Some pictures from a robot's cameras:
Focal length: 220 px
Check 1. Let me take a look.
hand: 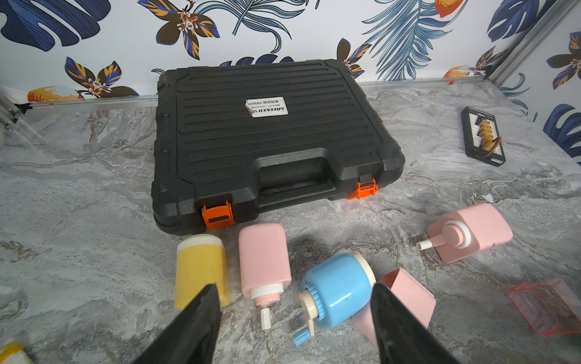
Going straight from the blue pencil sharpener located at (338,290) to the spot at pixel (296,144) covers 18.7 cm.
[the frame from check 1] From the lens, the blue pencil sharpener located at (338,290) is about 23.6 cm away.
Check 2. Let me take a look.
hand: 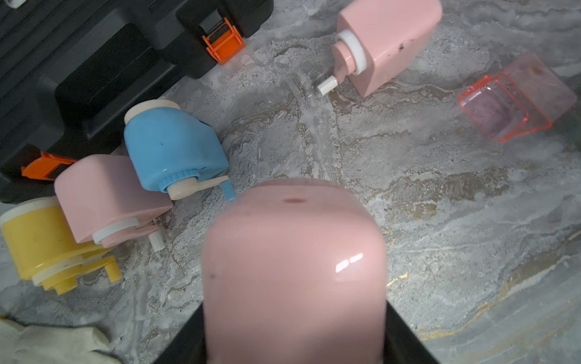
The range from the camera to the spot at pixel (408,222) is 22.9 cm.
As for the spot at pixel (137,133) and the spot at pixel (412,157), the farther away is the spot at pixel (412,157).
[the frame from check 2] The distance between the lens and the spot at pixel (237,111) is 26.0 cm.
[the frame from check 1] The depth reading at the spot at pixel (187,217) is 27.4 cm.
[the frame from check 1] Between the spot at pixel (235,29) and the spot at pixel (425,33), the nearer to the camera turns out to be the spot at pixel (235,29).
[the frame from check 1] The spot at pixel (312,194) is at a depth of 32.6 cm.
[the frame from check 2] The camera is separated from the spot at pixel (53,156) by 23.5 cm.
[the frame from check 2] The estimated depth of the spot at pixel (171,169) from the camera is 18.6 cm.
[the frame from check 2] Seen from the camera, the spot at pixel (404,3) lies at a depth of 15.5 cm.
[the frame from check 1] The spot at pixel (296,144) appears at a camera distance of 33.1 cm.
